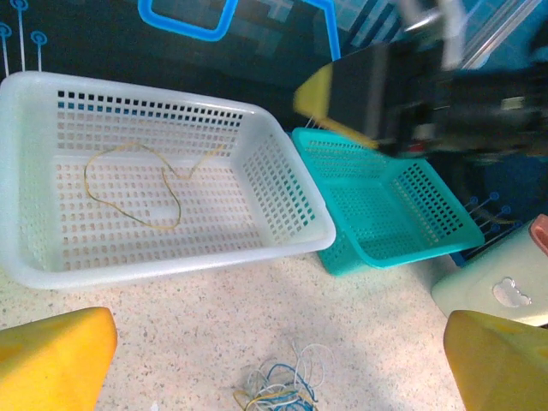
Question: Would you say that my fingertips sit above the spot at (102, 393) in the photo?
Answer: Yes

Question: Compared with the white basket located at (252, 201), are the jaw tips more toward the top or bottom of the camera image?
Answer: Bottom

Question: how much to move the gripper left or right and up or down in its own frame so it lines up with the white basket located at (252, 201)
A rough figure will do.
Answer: Left by 4 centimeters, down by 16 centimeters

